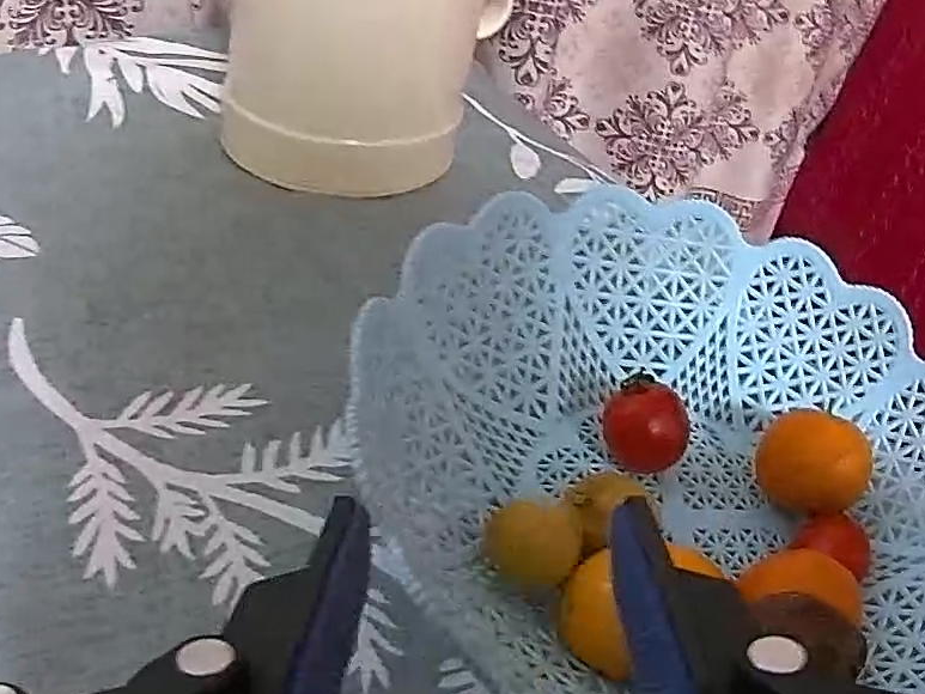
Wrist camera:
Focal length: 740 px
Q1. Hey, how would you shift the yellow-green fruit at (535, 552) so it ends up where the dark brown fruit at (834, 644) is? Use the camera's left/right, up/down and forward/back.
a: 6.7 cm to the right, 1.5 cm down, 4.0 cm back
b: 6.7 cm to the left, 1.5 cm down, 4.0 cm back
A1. a

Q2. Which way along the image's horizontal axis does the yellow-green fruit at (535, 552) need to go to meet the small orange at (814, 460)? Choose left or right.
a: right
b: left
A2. a

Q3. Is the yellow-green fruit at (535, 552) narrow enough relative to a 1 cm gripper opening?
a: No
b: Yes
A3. a

